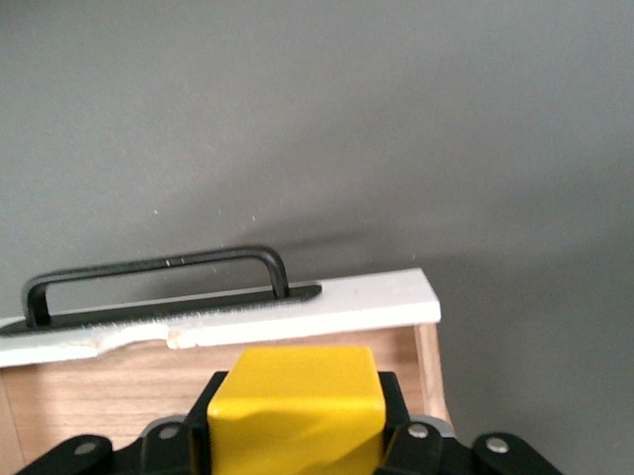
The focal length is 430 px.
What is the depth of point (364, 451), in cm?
11.6
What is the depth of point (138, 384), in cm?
29.5
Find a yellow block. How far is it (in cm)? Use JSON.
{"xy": [297, 413], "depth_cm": 11.5}
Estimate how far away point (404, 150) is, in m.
0.368
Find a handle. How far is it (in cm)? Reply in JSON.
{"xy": [36, 307], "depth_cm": 26.5}
